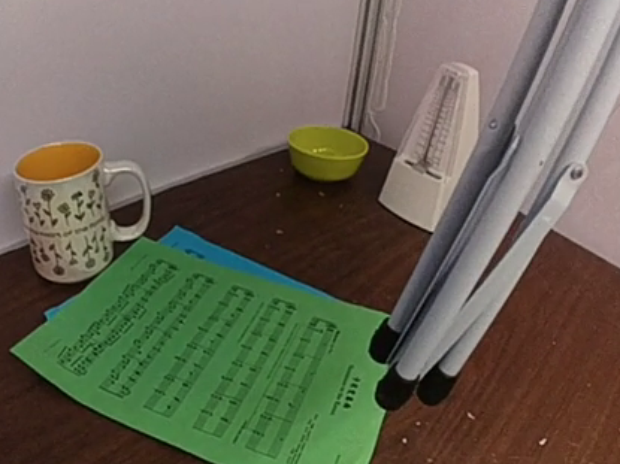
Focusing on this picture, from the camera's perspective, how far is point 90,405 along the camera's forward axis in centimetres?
34.5

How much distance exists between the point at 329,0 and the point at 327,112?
202mm

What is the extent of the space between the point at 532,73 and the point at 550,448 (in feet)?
1.025

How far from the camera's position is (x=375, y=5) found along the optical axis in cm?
80.1

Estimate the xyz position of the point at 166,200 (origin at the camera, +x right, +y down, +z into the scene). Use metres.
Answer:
(-0.179, -0.041, 0.613)

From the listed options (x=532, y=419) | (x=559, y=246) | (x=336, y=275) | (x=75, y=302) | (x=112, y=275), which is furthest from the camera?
(x=559, y=246)

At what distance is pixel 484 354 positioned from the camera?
17.73 inches

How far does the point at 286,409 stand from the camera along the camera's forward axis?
371 millimetres

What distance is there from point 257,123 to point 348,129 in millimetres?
231

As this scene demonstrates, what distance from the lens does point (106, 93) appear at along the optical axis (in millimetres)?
540

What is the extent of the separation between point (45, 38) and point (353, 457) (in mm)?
496

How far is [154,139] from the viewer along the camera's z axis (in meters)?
0.622

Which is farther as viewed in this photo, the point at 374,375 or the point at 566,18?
the point at 374,375

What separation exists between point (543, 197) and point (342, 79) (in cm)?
69.5

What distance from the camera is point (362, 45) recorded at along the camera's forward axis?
84.3 cm

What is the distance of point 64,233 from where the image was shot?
422mm

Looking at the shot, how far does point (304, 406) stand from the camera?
37.4 cm

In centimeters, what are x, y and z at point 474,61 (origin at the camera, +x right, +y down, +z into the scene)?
(26.1, -27.2, 74.4)

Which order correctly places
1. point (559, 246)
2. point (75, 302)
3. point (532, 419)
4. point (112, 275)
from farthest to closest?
point (559, 246)
point (112, 275)
point (75, 302)
point (532, 419)

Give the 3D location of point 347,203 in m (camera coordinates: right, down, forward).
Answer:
(0.049, -0.037, 0.655)

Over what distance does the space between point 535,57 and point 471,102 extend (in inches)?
15.47

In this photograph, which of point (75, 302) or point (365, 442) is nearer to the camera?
point (365, 442)

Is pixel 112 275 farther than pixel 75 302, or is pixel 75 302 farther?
pixel 112 275
